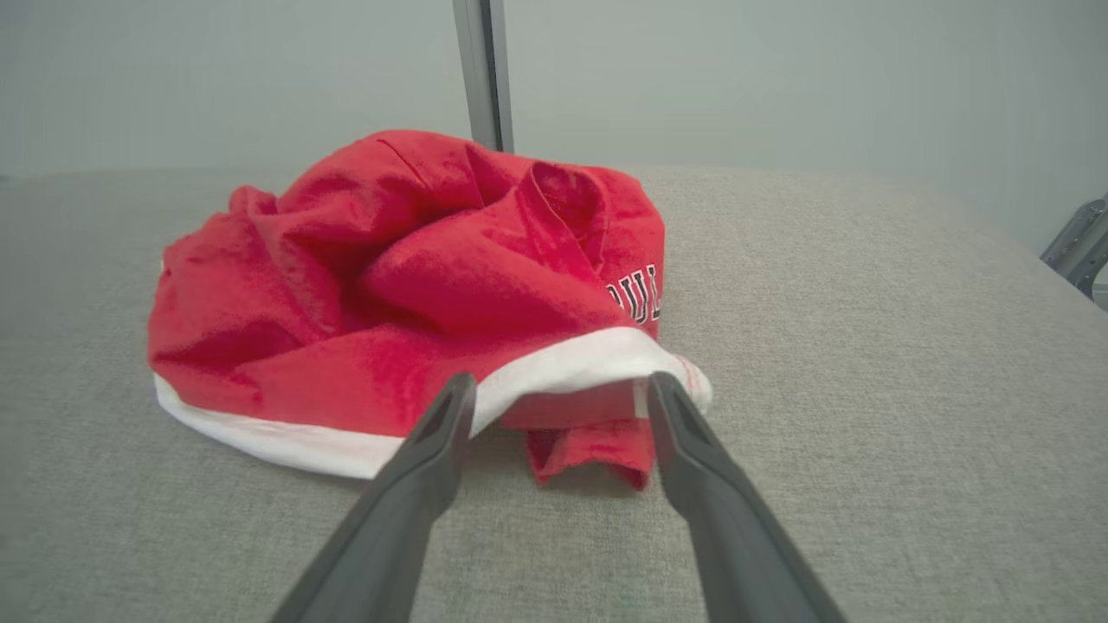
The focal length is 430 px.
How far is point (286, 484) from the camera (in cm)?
15.9
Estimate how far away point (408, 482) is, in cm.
7.3
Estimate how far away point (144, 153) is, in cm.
74.6
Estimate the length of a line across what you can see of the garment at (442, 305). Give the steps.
Actual size ≈ 21.3 cm
Edge pixels: (155, 295), (659, 314)
Size in the image = √((659 - 155)² + (314 - 295)²) = 504 px
